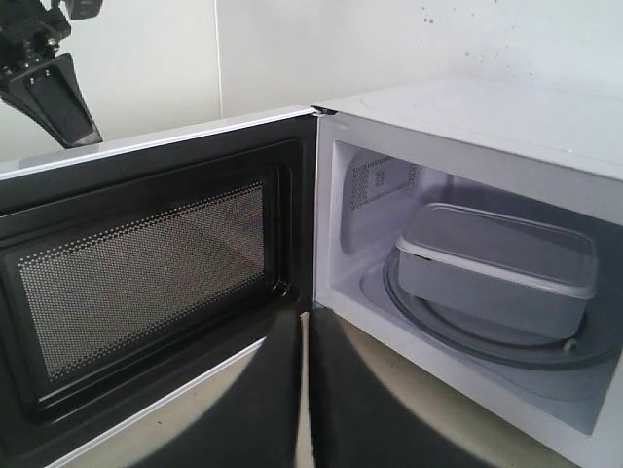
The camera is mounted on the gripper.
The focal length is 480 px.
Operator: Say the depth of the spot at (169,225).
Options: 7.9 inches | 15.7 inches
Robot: 15.7 inches
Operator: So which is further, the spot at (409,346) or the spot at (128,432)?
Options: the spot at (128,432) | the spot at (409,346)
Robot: the spot at (409,346)
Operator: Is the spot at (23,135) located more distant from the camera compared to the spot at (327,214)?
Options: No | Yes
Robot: Yes
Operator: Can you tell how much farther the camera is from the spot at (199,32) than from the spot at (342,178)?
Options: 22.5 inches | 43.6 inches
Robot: 22.5 inches
